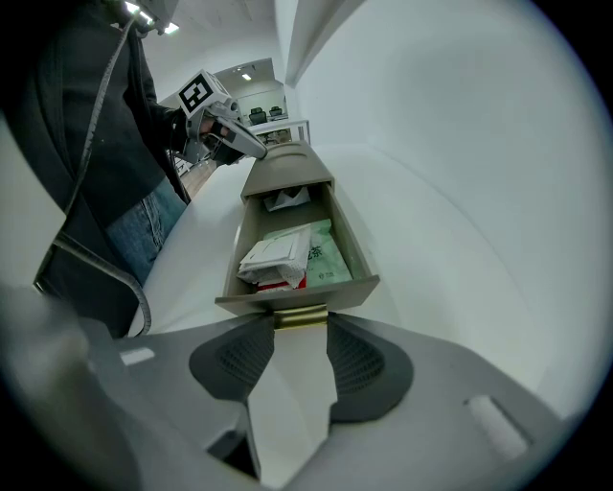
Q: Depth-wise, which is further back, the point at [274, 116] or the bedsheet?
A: no bedsheet in this image
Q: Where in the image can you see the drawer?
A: [286, 295]
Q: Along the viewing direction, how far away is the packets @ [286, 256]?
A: 12.2 cm
